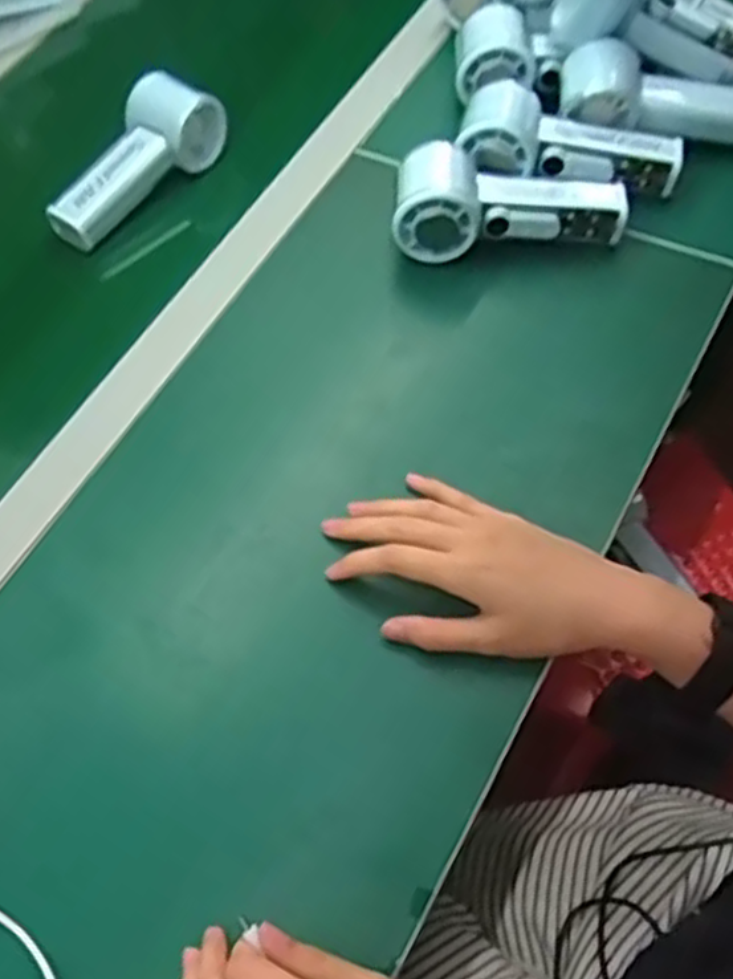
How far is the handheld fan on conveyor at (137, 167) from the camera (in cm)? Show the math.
Endpoints: (200, 90), (84, 253)
Physical size: about 14.9 cm
Size in the image = sqrt((200 - 84)^2 + (253 - 90)^2) = 200 px
Focal length: about 920 px
Distance from the camera = focal length * physical size / size in the image = 920 * 14.9 / 200 = 68.5 cm
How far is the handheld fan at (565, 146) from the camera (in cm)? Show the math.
Endpoints: (463, 113), (675, 187)
Physical size: about 15.5 cm
Size in the image = sqrt((675 - 463)^2 + (187 - 113)^2) = 225 px
Distance from the camera = focal length * physical size / size in the image = 920 * 15.5 / 225 = 63.4 cm
